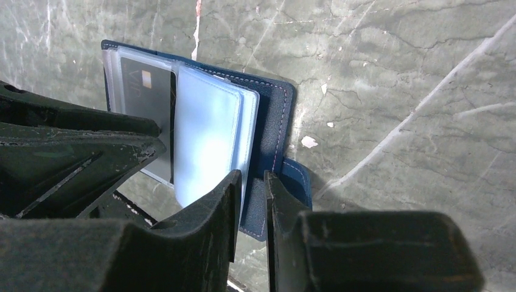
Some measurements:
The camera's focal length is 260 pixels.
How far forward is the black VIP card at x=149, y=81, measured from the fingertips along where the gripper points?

~67 mm

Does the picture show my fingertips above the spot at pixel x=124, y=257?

yes

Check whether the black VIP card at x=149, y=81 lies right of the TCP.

no

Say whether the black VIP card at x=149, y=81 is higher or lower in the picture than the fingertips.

higher

